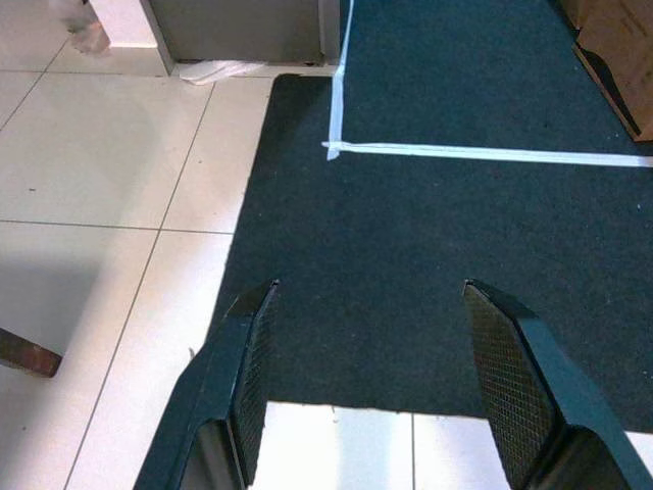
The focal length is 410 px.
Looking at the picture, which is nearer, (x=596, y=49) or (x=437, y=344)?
(x=437, y=344)

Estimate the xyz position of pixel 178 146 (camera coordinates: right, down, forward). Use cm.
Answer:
(-37.3, -24.0, 103.7)

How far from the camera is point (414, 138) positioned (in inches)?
39.95

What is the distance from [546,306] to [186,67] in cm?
110.8

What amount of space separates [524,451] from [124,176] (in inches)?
42.29

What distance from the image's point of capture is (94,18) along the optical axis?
1177 mm

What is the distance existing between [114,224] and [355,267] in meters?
0.545

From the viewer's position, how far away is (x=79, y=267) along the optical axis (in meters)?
0.870

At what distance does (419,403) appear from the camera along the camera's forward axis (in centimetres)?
68.9

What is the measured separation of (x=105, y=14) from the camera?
42.15 inches

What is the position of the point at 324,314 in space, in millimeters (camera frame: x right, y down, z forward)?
(-4, 136, 781)

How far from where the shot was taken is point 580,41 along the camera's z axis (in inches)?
45.51

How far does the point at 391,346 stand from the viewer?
74.3cm

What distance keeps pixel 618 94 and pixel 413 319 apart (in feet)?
2.642

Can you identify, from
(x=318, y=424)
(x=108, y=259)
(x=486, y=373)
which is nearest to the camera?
(x=486, y=373)

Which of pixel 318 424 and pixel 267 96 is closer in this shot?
pixel 318 424

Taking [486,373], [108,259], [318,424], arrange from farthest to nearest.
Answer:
1. [108,259]
2. [318,424]
3. [486,373]

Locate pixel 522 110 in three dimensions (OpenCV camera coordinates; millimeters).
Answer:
(498, -334, 1049)

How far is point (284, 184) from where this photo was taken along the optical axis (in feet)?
3.139

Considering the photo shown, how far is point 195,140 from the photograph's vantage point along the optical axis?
1045mm

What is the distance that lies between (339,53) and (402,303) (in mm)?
747

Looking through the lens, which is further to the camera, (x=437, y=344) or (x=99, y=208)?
(x=99, y=208)

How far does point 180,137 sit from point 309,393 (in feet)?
2.354
